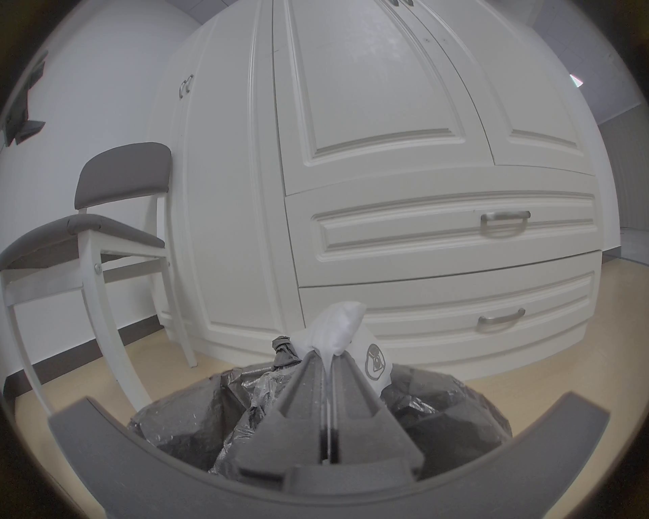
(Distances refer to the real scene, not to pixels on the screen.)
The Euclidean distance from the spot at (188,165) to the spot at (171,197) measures 0.128 m.
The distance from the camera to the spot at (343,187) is 0.291 m.
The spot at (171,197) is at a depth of 0.444 m.
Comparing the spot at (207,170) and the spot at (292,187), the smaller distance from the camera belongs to the spot at (292,187).
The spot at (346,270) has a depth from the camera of 0.313 m.
